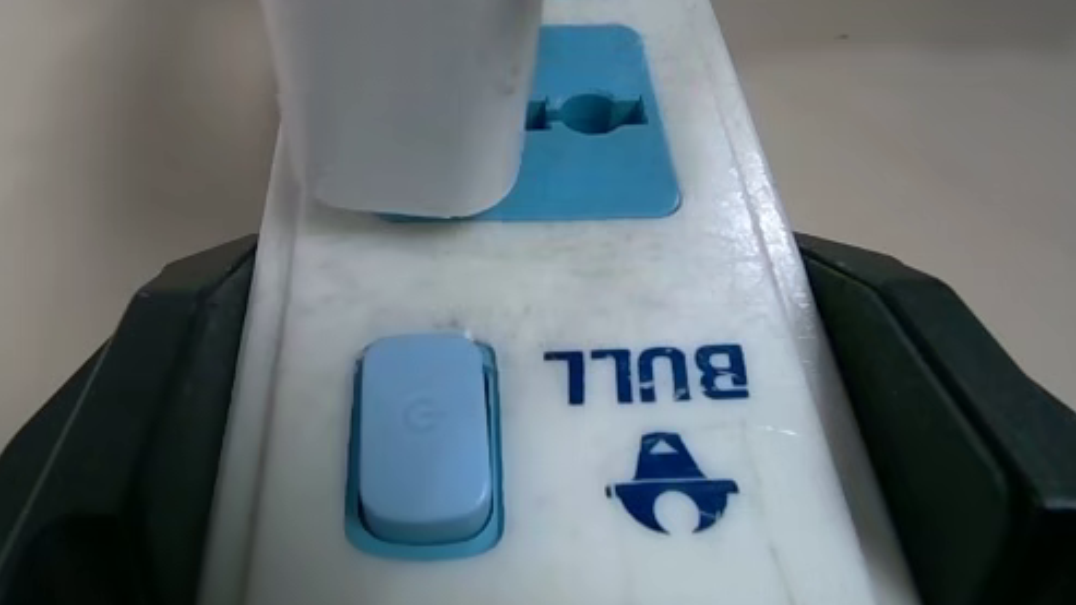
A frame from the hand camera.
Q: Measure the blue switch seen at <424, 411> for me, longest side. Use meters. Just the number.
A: 0.018
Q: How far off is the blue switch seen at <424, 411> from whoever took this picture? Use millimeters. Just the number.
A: 73
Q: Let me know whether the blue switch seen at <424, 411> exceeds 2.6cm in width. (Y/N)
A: N.
